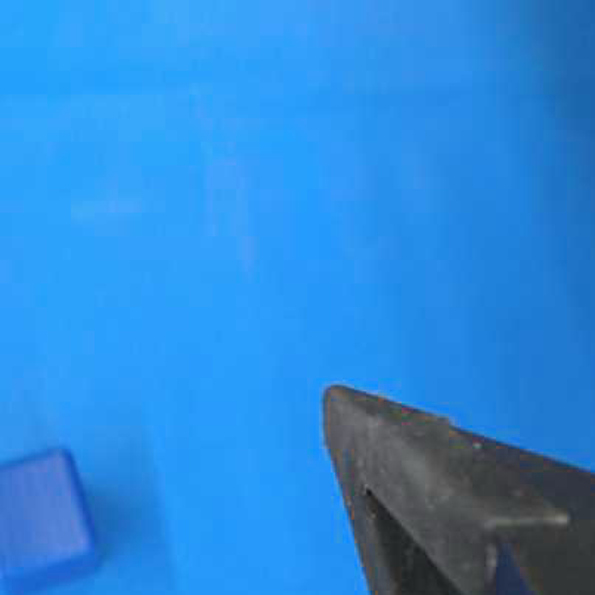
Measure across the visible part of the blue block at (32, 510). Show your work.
Physical size ≈ 4.8 cm
Edges: (19, 461), (52, 582)
Size in pixels = √((52 − 19)² + (582 − 461)²) = 125 px
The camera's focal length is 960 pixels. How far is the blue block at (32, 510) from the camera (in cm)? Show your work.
Distance = focal length × physical size / size in pixels = 960 × 4.8 / 125 = 36.9 cm
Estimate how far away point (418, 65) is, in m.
0.491
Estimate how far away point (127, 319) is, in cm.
43.6
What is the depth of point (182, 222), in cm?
45.6
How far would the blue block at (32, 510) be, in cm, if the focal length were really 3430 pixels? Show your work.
Distance = focal length × physical size / size in pixels = 3430 × 4.8 / 125 = 131.7 cm
